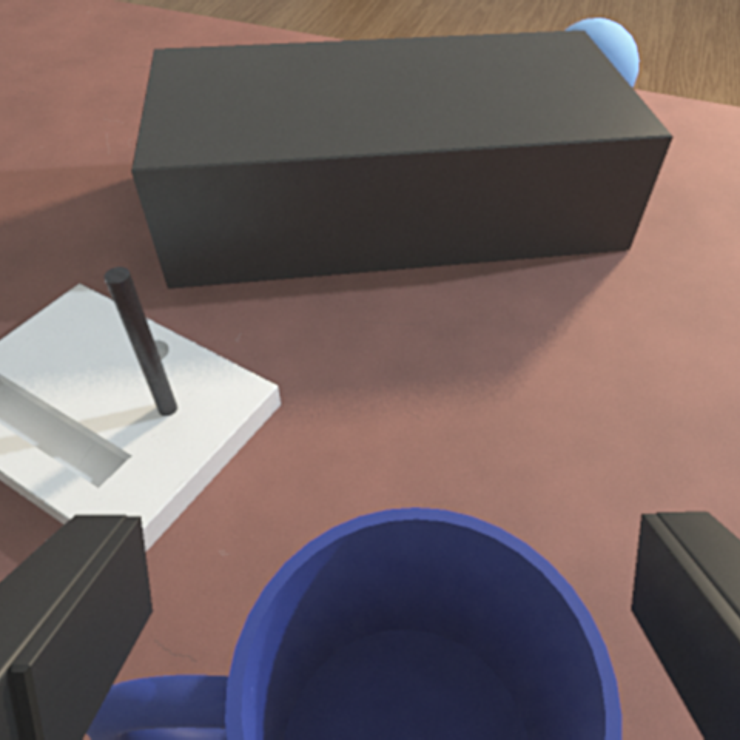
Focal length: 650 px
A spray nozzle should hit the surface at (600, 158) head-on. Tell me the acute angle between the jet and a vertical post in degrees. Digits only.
90
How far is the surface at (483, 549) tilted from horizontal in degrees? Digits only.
90
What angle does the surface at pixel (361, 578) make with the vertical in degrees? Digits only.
0
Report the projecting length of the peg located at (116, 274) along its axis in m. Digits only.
0.07
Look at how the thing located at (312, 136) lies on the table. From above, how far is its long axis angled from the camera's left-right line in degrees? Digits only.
8
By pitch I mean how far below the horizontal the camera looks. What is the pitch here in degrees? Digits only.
49
